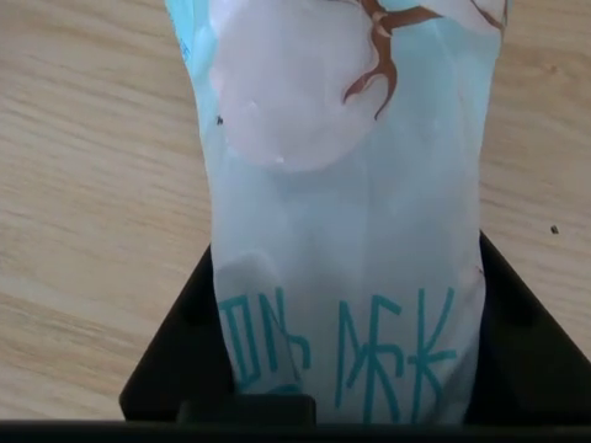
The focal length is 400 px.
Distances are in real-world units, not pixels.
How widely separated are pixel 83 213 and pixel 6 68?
69 millimetres

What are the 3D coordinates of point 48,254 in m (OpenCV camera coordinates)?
(-0.093, 0.012, 0.158)

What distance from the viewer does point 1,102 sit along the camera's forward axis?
0.545ft

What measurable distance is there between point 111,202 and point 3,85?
0.068 m

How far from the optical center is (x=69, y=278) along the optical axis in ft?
0.515

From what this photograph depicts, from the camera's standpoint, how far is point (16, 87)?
0.545 ft

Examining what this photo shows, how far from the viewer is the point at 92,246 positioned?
0.156 m

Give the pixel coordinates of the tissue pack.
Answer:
(342, 147)

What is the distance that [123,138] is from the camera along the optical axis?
15.9cm

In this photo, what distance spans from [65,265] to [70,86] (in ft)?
0.232

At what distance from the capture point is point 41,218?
15.9cm

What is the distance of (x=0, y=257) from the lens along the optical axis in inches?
6.28

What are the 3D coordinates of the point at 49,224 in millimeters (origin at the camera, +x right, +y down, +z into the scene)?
(-93, 1, 158)

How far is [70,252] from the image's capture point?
0.515 feet
